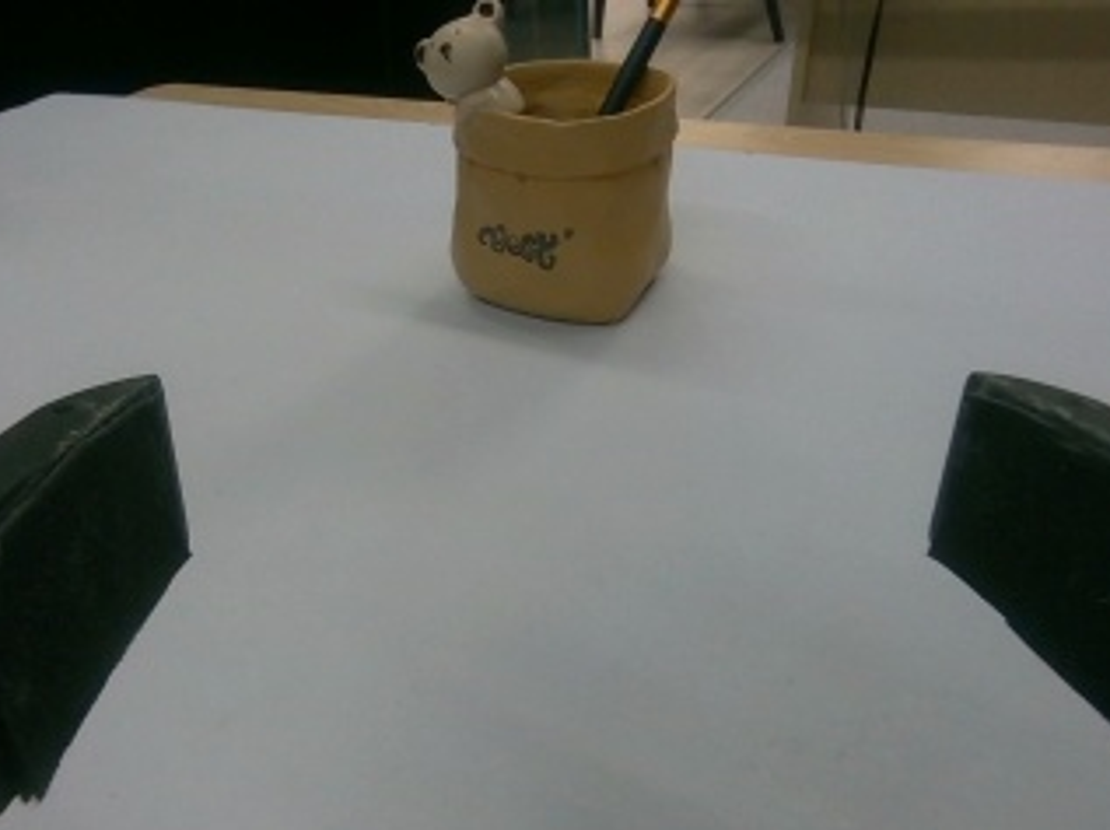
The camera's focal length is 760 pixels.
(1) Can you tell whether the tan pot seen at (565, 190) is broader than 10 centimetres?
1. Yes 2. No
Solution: 2. No
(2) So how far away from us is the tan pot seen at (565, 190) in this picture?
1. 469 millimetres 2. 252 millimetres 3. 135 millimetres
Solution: 2. 252 millimetres
